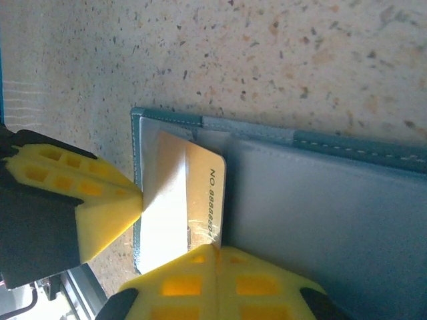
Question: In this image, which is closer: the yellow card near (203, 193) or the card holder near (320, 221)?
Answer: the card holder

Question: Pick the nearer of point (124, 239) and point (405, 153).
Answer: point (405, 153)

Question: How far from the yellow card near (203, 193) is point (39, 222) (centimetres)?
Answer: 7 centimetres

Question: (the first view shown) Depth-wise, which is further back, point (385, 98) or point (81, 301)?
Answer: point (81, 301)

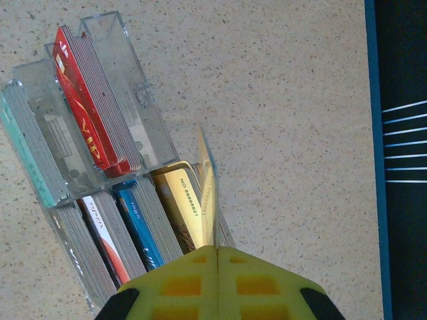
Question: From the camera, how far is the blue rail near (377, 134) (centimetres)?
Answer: 41 centimetres

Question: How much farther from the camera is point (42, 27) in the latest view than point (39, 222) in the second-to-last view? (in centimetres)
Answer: 12 centimetres

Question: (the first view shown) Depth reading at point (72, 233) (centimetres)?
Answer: 11 centimetres

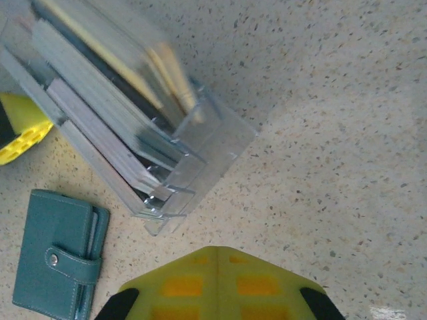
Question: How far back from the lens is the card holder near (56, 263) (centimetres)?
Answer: 22 centimetres

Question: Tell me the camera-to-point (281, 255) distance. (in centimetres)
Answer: 18 centimetres

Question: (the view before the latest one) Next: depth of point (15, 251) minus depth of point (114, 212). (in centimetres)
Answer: 4 centimetres

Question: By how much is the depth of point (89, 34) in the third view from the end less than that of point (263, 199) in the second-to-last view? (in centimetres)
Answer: 13 centimetres

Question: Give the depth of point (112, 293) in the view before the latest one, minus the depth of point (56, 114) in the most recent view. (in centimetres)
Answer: 4 centimetres

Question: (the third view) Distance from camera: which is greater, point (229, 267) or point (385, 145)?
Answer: point (385, 145)

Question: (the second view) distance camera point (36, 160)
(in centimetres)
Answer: 18 centimetres

